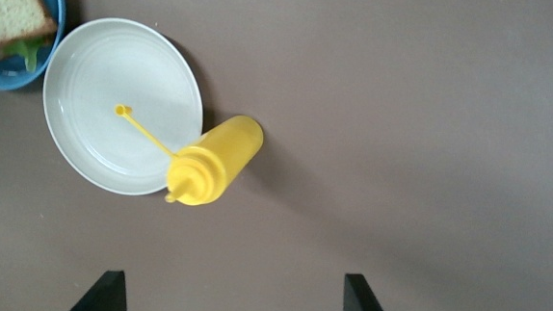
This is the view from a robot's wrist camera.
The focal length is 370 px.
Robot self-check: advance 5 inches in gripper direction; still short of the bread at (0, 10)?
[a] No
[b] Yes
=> [b]
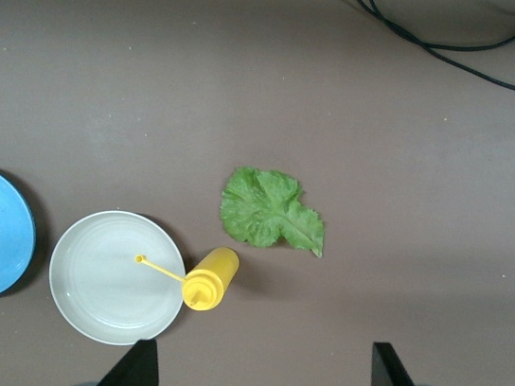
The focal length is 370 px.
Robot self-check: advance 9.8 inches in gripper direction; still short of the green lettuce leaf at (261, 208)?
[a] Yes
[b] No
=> [a]
